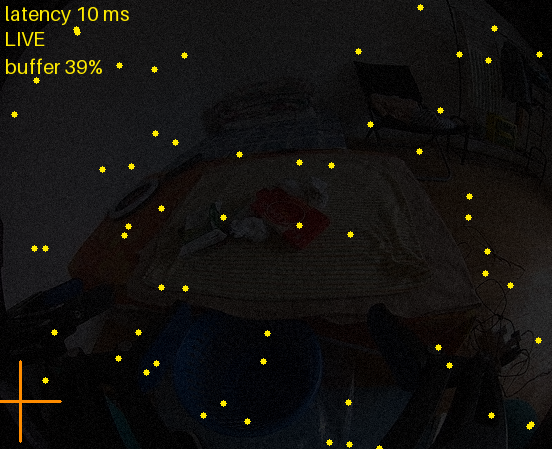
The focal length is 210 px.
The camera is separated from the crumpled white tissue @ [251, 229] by 38 cm.
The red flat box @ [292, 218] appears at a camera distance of 37 cm.
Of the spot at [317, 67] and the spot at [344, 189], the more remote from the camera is the spot at [317, 67].
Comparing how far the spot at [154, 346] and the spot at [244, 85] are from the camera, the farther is the spot at [244, 85].
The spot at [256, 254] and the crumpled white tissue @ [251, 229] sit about 5 cm from each other.
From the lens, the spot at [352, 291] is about 28 cm away.
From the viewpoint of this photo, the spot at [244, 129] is 134 cm away.
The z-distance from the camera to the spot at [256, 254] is 37 cm.
